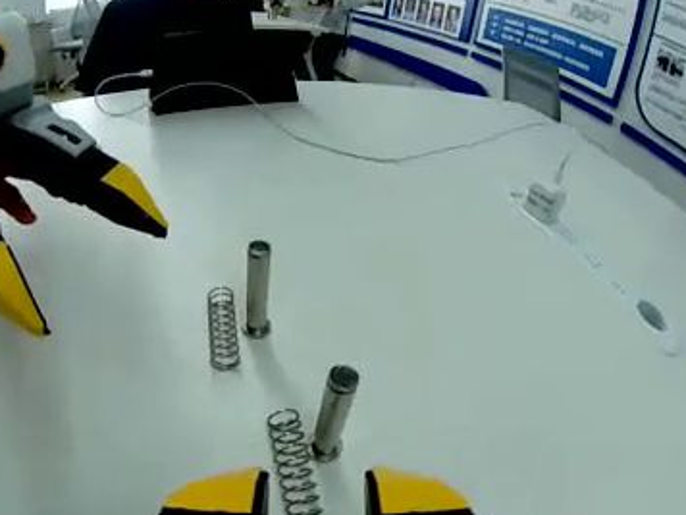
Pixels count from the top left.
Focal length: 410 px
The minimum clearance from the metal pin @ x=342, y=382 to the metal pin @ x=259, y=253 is 7.1 cm.
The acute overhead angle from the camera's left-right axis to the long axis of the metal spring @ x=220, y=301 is 77 deg.
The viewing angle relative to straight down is 54 deg.
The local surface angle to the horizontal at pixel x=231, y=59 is 69 deg.
